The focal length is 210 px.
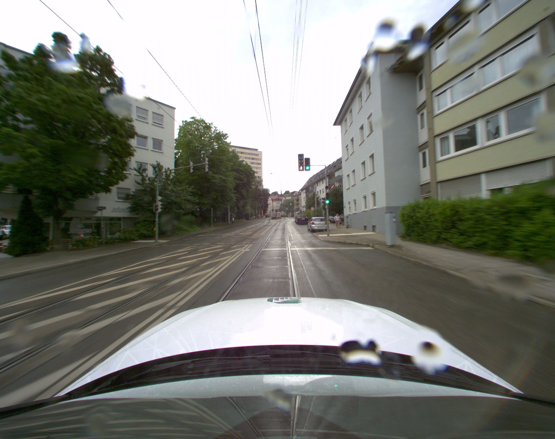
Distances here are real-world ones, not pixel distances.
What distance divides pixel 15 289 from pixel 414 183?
1961 centimetres

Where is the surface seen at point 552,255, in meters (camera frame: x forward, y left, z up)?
(5.49, -7.17, -0.96)

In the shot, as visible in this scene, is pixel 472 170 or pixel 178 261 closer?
pixel 178 261

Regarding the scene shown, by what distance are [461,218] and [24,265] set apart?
738 inches

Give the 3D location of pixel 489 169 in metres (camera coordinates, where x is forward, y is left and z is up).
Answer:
(9.96, -9.96, 2.30)

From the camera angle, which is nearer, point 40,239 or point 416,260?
point 416,260

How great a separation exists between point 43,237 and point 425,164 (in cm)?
2684

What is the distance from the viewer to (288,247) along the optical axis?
11.4 metres

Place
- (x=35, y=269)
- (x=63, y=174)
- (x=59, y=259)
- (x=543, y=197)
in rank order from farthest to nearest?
(x=63, y=174) > (x=59, y=259) > (x=35, y=269) > (x=543, y=197)

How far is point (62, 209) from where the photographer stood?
45.0ft

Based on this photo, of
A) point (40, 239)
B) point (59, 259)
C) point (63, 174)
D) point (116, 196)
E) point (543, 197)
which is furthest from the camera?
point (116, 196)

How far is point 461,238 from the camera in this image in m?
8.37

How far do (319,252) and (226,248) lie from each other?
557 cm

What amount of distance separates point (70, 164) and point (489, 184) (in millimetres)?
24524

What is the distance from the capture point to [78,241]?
17.7m

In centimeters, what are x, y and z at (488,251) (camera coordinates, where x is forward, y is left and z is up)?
(717, -716, -114)

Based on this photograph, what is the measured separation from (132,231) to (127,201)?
14.4ft

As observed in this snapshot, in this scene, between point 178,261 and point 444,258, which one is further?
point 178,261

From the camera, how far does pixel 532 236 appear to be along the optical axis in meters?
5.95

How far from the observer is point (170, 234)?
74.1 feet

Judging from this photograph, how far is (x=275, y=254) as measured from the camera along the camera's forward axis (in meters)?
8.99

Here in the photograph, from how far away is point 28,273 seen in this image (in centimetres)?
738

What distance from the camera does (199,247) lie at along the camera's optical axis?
12.8 m
